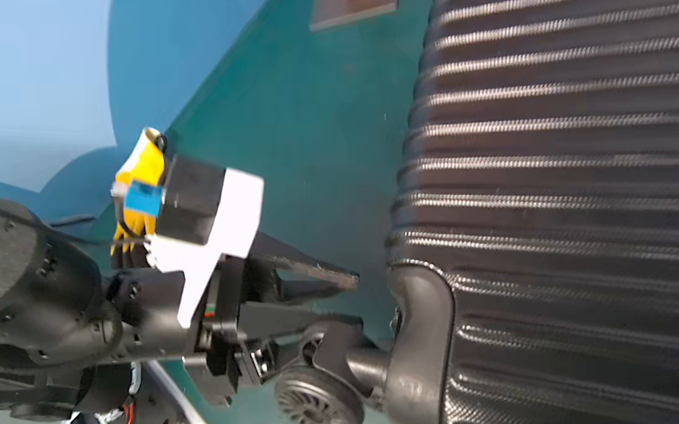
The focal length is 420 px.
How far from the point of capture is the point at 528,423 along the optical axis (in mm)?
158

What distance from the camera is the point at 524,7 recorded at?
0.827 ft

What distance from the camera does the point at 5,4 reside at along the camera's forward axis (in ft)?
1.840

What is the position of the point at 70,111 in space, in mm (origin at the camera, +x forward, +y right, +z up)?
(657, -403, 138)

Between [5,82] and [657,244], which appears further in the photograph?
[5,82]

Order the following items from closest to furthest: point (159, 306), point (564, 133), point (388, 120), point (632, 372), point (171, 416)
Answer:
1. point (632, 372)
2. point (564, 133)
3. point (159, 306)
4. point (171, 416)
5. point (388, 120)

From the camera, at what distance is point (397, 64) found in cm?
59.0

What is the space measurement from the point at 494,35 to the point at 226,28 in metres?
0.622

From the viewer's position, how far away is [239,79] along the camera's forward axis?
2.350ft

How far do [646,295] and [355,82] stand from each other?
49.6 centimetres

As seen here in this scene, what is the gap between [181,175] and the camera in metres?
0.223

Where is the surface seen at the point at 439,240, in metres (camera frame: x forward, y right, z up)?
(0.207, 0.051, -0.014)

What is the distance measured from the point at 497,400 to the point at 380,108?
1.455 feet

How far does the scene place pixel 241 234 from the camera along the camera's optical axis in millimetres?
224

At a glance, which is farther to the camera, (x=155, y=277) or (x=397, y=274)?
(x=155, y=277)

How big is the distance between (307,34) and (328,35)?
0.148ft

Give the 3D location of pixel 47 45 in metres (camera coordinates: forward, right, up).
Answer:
(0.608, -0.399, 0.210)

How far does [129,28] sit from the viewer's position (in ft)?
2.194

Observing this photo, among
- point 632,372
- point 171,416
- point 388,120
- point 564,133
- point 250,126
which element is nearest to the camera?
point 632,372

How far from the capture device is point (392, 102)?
0.559m

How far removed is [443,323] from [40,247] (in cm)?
21.3

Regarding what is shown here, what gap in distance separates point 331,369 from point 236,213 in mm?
92

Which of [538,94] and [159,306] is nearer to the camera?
[538,94]
